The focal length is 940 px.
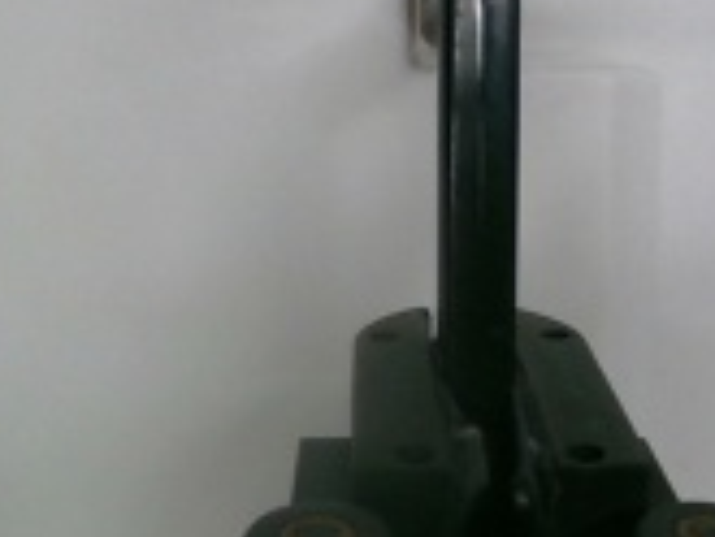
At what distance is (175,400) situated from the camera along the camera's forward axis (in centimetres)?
17.7

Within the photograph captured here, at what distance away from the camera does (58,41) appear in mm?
169

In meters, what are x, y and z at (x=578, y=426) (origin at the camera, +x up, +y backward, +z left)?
(-0.014, -0.084, -0.020)

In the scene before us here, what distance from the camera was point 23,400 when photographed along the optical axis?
0.574 feet

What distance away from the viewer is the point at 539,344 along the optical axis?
0.105 m

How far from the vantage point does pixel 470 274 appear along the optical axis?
0.297ft

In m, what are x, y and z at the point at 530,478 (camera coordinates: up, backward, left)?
(-0.019, -0.084, -0.016)

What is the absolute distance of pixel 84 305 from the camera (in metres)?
0.174

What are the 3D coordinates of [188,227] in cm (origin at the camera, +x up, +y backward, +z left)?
(0.7, -17.4, 3.1)

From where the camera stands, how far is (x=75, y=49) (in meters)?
0.169

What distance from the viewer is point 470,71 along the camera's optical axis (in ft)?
0.290

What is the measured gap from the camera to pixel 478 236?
0.090 meters
